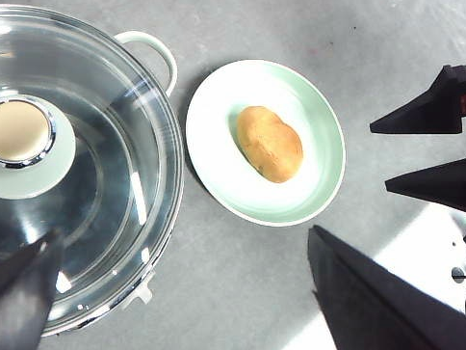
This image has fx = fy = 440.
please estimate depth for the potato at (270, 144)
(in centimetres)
Around 49.0cm.
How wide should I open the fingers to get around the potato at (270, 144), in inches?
Around 2.5in.
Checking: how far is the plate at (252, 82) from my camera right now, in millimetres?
Around 555mm.
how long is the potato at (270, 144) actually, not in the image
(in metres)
Around 0.094m.
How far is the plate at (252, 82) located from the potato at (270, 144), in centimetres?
Around 10.1cm.
